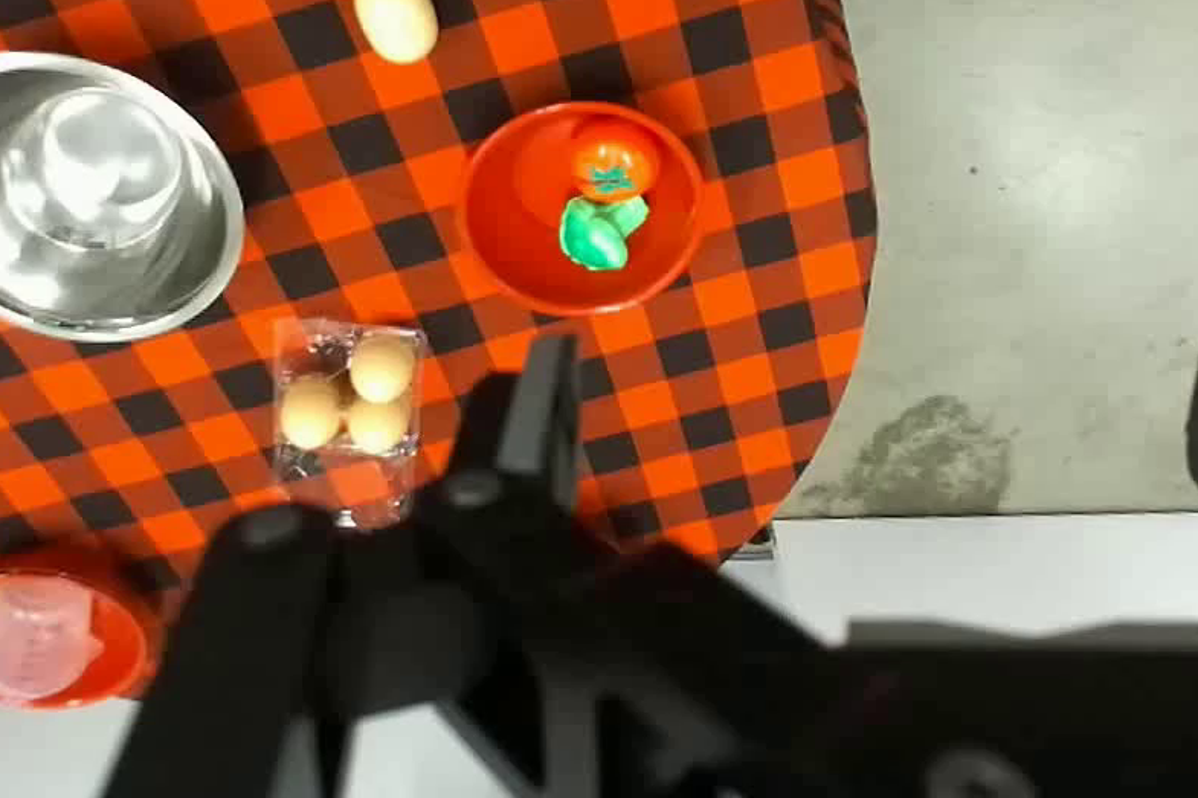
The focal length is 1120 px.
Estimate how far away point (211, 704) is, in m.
0.088
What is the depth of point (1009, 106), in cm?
158.4
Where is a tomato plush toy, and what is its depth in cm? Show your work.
Location: (617, 154)
Opposite edges: (573, 160), (658, 160)
Apparent span = 658 - 573 = 85 px
Physical span ≈ 5.7 cm
Distance = focal length × physical span / apparent span = 1120 × 5.7 / 85 = 75.1 cm
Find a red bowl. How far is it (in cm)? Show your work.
Location: (516, 193)
Opposite edges: (458, 209), (698, 209)
Apparent span = 698 - 458 = 240 px
Physical span ≈ 15.5 cm
Distance = focal length × physical span / apparent span = 1120 × 15.5 / 240 = 72.3 cm
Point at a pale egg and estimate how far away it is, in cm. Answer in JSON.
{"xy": [312, 399], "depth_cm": 80.4}
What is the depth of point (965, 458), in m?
1.933
